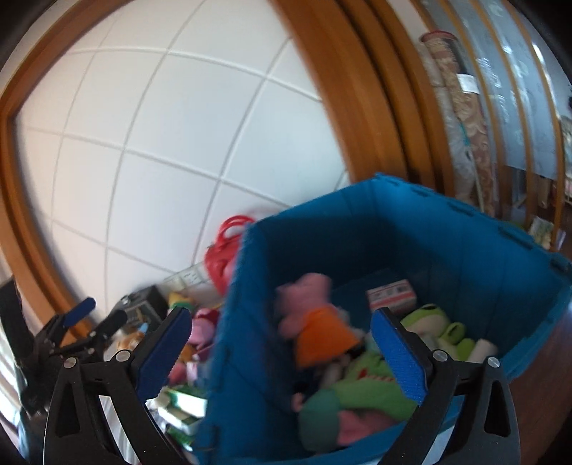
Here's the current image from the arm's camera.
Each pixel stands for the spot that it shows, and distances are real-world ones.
Input: How distant is the spot at <105, 292> from the spot at <274, 289>?
Output: Roughly 92.0 cm.
Input: What depth would a depth sensor at the camera report for the spot at <423, 123>?
Output: I'd estimate 63.2 cm.
Input: Estimate the camera's range to the spot at <274, 289>.
Output: Roughly 52.1 cm.
Input: Give me the range from the camera to the spot at <105, 292>.
Output: 81.6 cm.
Input: Which one is deeper in the image, the spot at <430, 206> or the spot at <374, 184>?
Output: The farther one is the spot at <374, 184>.
